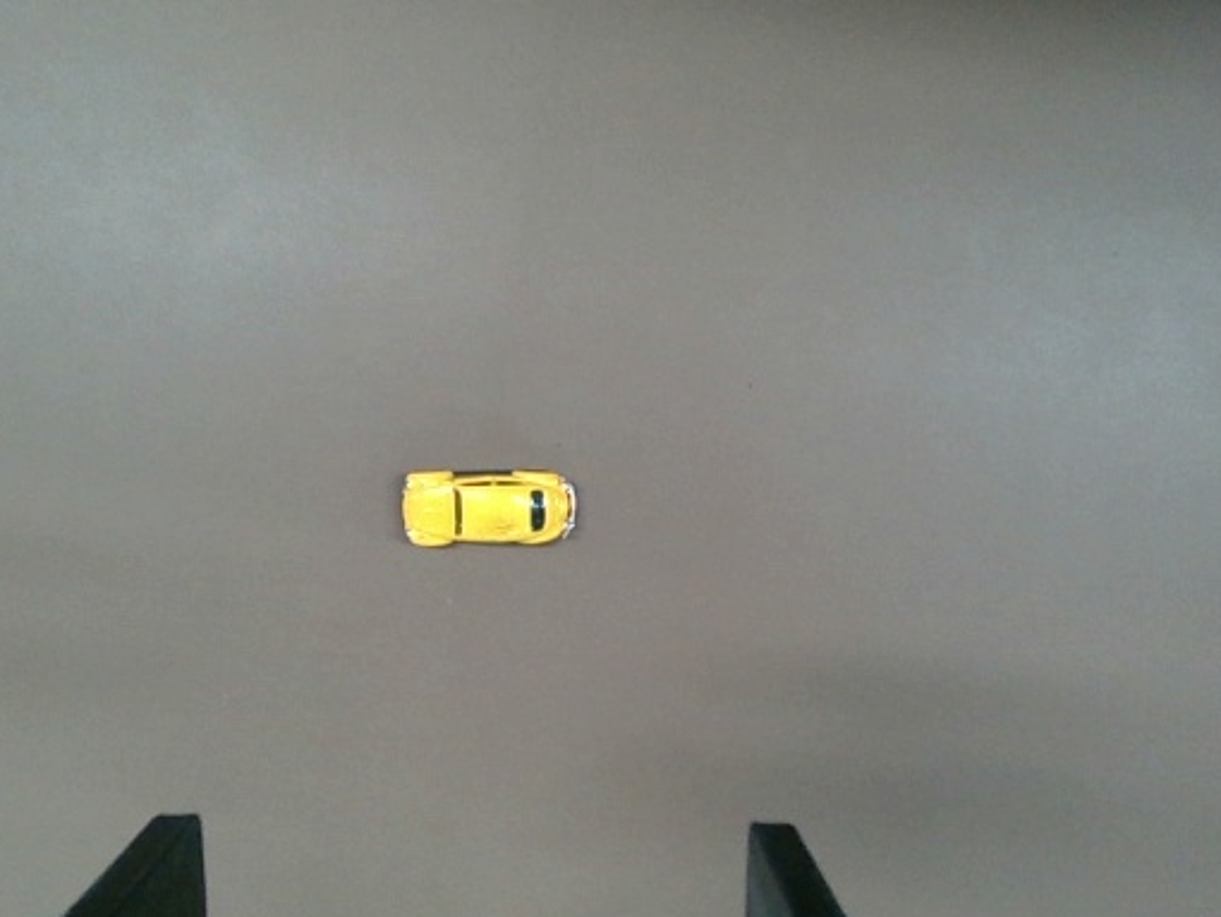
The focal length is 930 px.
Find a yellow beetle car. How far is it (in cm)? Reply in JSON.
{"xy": [525, 506], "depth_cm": 57.2}
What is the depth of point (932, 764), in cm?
62.1
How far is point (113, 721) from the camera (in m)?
0.63
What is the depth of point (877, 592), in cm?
60.7
